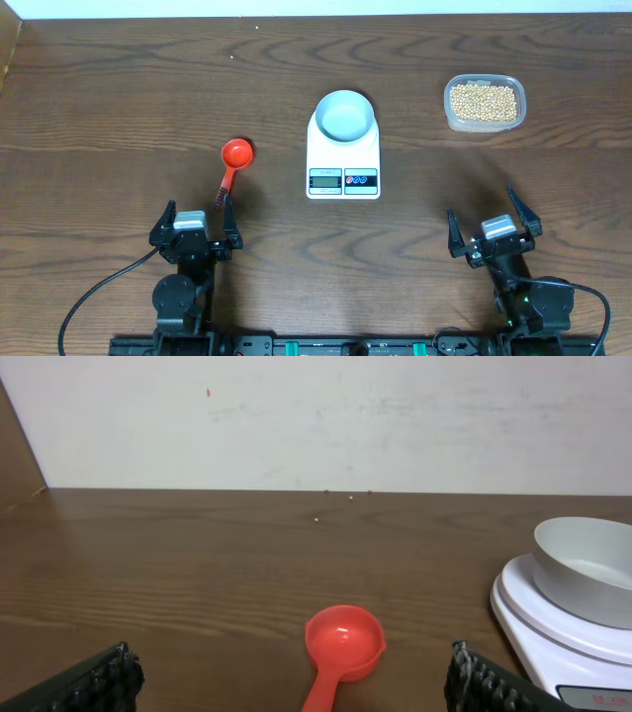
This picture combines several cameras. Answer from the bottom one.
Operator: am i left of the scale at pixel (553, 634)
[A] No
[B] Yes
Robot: [B] Yes
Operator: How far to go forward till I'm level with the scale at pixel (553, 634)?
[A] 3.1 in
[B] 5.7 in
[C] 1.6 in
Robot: [B] 5.7 in
